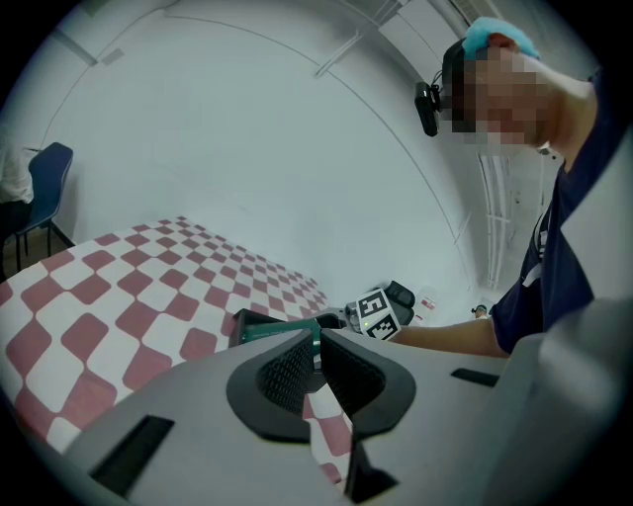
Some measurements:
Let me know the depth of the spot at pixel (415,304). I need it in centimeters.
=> About 161.8 centimeters.
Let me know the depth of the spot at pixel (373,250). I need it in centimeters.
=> About 123.2 centimeters.
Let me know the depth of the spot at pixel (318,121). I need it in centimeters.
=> About 77.7 centimeters.
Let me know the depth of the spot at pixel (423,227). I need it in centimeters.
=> About 137.8 centimeters.
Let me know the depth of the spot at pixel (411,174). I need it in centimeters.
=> About 112.5 centimeters.
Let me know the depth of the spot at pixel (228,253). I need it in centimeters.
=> About 69.1 centimeters.
